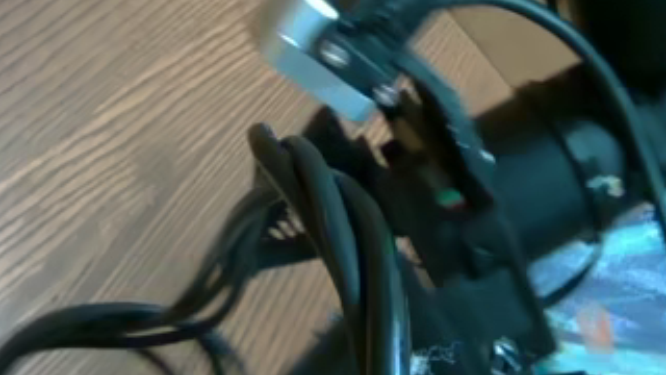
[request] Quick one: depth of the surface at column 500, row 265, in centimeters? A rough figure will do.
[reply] 19 cm.
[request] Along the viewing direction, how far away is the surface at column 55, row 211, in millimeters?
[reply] 457 mm.
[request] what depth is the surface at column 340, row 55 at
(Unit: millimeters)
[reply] 185 mm.
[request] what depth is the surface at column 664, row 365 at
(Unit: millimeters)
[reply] 1147 mm.
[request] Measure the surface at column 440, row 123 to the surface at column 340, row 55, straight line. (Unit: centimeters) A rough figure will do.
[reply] 4 cm.
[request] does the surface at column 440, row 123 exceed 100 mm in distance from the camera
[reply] Yes.
